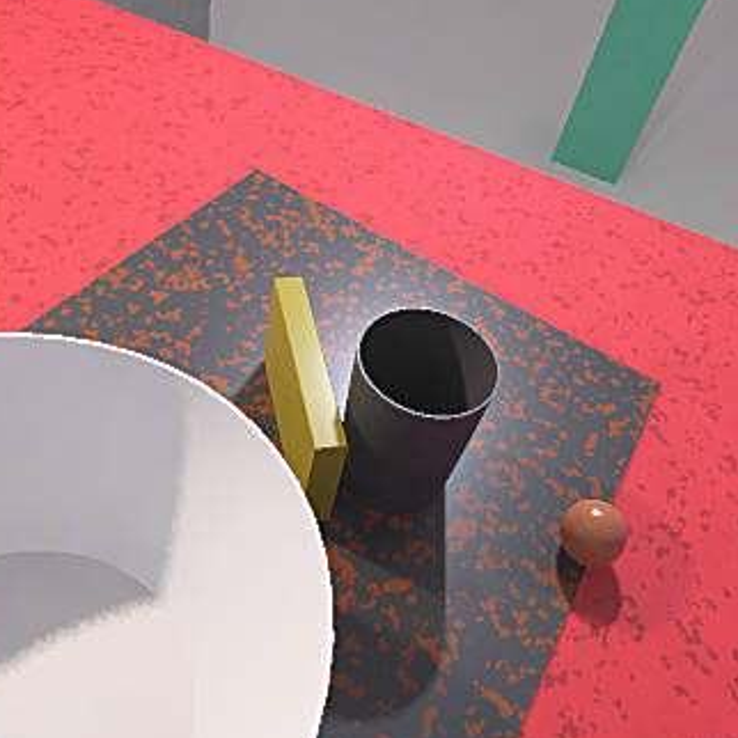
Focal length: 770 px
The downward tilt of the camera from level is 48 deg.
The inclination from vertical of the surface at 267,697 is 26 deg.
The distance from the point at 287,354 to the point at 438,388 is 9 centimeters.
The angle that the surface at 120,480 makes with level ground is 62 deg.
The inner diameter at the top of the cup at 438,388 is 7 centimeters.
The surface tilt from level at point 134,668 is 0 deg.
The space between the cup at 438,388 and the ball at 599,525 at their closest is 7 centimeters.
